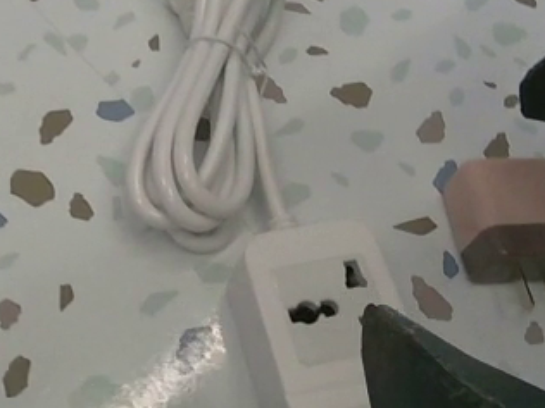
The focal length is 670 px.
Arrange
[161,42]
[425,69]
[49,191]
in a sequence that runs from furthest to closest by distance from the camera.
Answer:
[425,69] > [161,42] > [49,191]

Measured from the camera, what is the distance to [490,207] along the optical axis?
26.2 centimetres

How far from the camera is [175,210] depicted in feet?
0.767

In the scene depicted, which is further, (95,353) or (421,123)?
(421,123)

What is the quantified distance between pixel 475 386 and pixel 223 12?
207 millimetres

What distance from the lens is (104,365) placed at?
226 millimetres

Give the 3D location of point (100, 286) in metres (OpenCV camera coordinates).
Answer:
(-0.063, 0.030, 0.240)

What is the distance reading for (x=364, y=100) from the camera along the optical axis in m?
0.311

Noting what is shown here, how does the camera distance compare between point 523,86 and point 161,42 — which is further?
point 161,42

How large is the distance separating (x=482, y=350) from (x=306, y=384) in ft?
0.285

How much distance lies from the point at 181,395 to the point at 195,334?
22 mm

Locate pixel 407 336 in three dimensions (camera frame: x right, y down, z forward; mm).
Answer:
(24, 24, 122)

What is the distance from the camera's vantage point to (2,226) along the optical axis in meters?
0.243

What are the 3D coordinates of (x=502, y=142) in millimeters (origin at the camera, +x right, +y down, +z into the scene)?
(104, -28, 315)

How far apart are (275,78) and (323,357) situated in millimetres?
142

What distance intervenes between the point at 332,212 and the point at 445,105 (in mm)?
86

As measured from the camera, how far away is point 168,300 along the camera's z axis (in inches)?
9.57

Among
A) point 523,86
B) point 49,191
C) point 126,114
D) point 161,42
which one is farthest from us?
point 161,42

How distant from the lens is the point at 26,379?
21.8cm

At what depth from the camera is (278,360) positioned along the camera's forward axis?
20.9 cm

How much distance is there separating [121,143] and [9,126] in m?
0.046

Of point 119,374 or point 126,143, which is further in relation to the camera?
point 126,143

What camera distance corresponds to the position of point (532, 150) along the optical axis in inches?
12.46
